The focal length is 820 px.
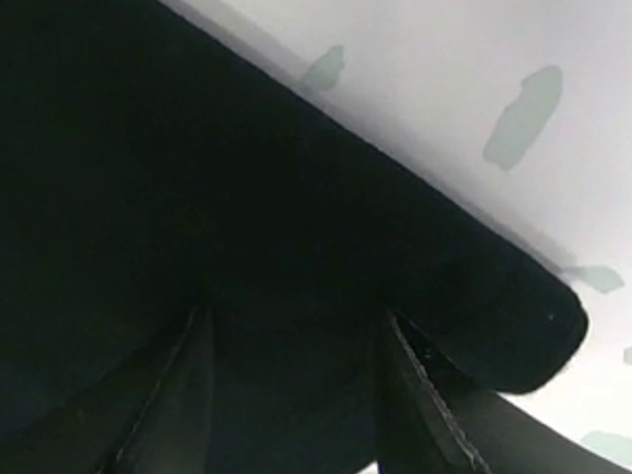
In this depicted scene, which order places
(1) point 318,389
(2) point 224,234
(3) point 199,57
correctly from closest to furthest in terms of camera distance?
(3) point 199,57, (2) point 224,234, (1) point 318,389

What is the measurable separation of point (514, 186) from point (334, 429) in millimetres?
67

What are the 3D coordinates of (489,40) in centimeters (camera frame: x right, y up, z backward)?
(2.4, 2.8, -11.6)

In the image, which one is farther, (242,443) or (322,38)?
(242,443)

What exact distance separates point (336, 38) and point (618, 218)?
0.063m

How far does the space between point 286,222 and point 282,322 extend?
0.024 meters

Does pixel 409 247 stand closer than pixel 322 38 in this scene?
No

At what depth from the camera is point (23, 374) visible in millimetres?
150

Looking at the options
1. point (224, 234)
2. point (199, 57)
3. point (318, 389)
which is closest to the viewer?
point (199, 57)

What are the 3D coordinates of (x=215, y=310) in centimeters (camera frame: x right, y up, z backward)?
(-1.8, -1.3, -14.6)

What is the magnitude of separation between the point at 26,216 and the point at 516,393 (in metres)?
0.105

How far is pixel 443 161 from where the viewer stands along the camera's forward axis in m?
0.131

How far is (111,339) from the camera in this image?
0.148 meters

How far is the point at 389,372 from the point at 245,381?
47mm

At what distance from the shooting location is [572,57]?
12.0 cm

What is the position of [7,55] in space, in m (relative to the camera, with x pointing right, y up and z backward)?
(-0.041, 0.024, -0.108)

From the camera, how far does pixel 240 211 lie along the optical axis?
0.132 metres

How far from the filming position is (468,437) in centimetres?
8.6

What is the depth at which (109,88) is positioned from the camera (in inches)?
4.48

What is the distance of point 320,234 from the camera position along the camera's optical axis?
0.137 metres

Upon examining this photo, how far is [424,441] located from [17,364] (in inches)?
3.52

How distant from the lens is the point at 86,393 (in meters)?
0.099

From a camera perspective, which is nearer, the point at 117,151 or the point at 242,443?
the point at 117,151
